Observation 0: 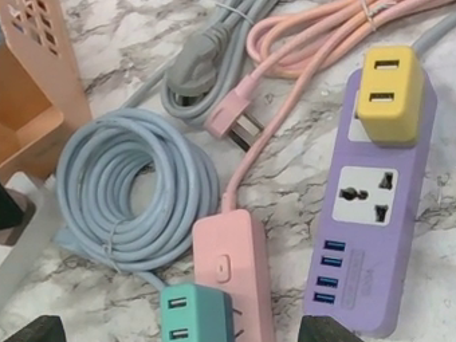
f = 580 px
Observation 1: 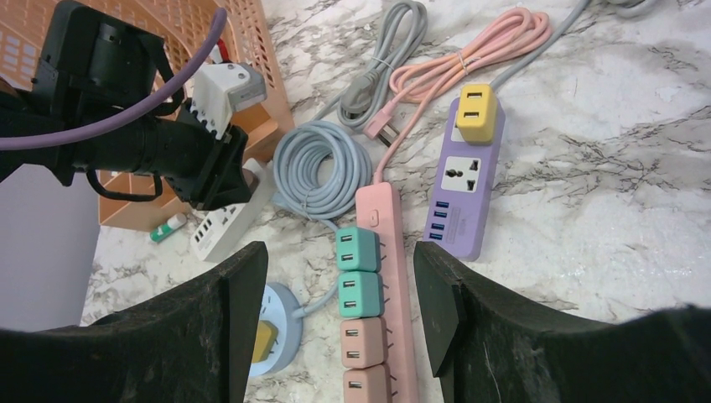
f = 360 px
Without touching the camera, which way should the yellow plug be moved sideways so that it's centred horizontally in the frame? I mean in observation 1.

left

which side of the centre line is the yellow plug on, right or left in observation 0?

right

